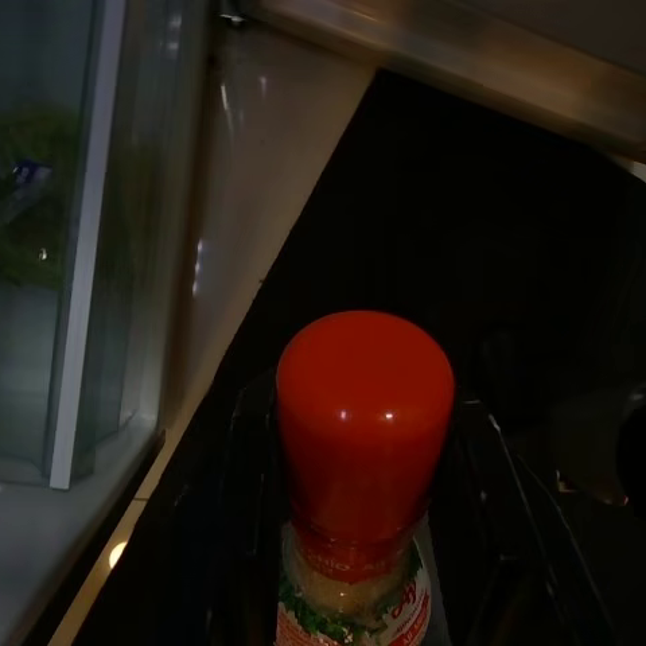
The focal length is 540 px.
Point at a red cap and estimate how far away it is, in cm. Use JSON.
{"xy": [366, 382], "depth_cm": 7.2}
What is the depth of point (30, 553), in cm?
26.4
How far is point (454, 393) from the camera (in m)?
0.076
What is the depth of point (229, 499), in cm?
6.8
